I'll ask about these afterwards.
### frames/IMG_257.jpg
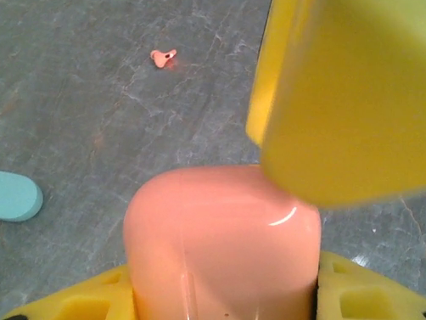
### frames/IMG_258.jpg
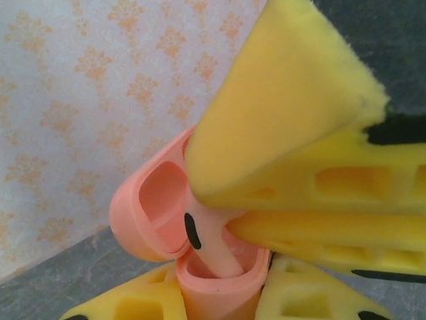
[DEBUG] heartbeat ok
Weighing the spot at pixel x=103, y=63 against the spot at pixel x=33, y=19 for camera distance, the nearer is the spot at pixel x=33, y=19.
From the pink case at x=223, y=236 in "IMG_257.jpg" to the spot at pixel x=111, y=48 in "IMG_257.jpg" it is thirty-eight centimetres.
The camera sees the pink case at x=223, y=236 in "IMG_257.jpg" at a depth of seven centimetres.
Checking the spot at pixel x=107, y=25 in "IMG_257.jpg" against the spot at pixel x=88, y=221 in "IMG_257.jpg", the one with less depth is the spot at pixel x=88, y=221 in "IMG_257.jpg".
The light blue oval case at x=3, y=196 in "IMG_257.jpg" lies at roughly twenty-nine centimetres from the camera.
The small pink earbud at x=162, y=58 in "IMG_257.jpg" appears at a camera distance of thirty-nine centimetres.
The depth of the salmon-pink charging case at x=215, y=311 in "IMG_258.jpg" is seven centimetres.
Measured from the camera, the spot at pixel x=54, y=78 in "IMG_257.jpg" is thirty-seven centimetres away.
